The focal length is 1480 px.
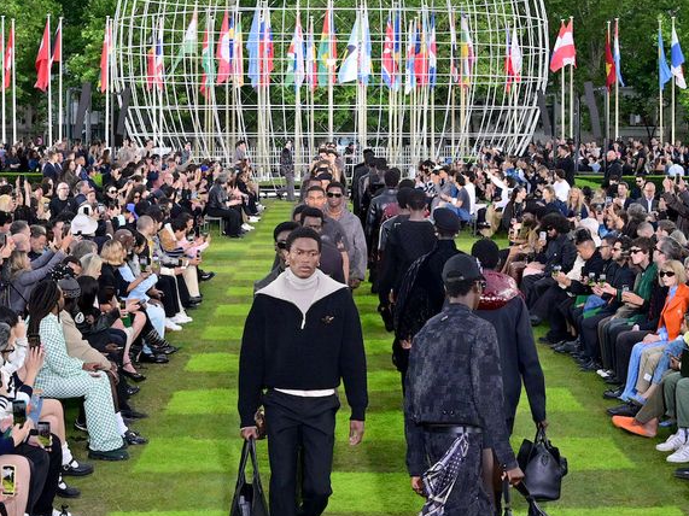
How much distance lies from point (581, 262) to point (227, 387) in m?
4.79

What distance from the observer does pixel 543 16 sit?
44758mm

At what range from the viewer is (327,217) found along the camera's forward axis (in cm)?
1482

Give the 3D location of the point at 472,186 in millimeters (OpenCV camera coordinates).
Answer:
(2606, -1464, 30202)

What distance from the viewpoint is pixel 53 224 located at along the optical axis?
55.6 ft

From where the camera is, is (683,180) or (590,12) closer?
(683,180)

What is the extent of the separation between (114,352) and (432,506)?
6.95 metres

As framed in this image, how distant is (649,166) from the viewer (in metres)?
41.8

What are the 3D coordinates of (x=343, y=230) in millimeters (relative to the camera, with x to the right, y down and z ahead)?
(-12, -277, 15055)

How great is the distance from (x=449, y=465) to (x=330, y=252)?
575 cm

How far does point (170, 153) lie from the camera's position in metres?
39.2

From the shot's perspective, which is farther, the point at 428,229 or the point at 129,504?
the point at 428,229

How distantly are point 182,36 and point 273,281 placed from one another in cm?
3936

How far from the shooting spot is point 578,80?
67.8 metres

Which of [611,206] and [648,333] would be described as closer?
[648,333]

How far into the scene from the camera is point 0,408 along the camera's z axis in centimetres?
980

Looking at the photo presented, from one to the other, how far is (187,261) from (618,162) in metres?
17.8

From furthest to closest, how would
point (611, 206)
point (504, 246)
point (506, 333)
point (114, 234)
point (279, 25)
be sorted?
point (279, 25)
point (504, 246)
point (611, 206)
point (114, 234)
point (506, 333)

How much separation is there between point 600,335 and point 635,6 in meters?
53.0

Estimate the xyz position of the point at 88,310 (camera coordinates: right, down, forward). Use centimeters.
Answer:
(-242, 49, 1412)

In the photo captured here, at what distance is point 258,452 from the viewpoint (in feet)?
40.6

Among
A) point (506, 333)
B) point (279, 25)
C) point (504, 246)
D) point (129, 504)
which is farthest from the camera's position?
point (279, 25)

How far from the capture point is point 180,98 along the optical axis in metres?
55.5
